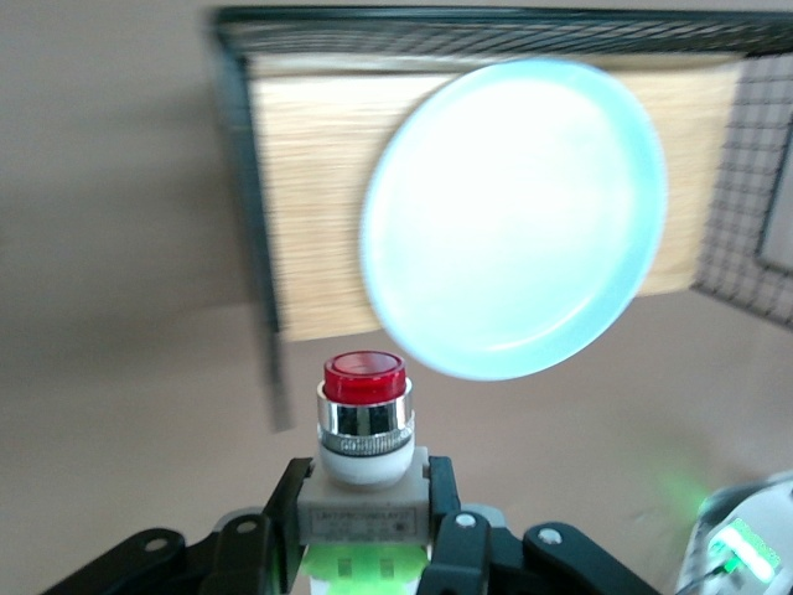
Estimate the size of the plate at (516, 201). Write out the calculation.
True size ≈ 19.1 cm
Edges: (512, 62), (512, 377)
Apparent size = 377 − 62 = 315 px
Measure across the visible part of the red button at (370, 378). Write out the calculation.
True size ≈ 2.2 cm
Edges: (325, 378), (405, 378)
Apparent size = 405 − 325 = 80 px
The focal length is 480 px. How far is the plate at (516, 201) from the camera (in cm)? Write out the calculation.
Depth = focal length × true size / apparent size = 480 × 19.1 / 315 = 29.1 cm
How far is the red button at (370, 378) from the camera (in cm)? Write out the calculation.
Depth = focal length × true size / apparent size = 480 × 2.2 / 80 = 13.2 cm
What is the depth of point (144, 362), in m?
0.43
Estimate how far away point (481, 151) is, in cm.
26.8
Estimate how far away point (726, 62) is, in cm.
29.2
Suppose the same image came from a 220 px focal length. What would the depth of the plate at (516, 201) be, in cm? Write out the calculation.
Depth = focal length × true size / apparent size = 220 × 19.1 / 315 = 13.3 cm
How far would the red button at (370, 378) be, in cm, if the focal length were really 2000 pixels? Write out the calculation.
Depth = focal length × true size / apparent size = 2000 × 2.2 / 80 = 55.0 cm
